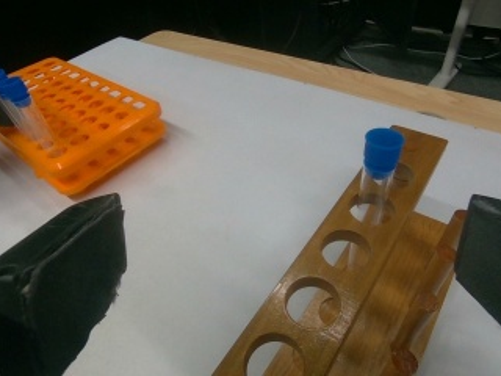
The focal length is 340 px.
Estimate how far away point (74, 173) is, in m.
0.312
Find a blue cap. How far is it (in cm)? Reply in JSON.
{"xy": [385, 140], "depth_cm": 14.8}
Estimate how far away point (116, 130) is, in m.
0.320
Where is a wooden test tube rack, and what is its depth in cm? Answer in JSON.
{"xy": [371, 318], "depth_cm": 20.3}
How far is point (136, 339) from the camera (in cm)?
22.4
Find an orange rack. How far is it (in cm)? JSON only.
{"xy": [107, 126], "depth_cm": 33.3}
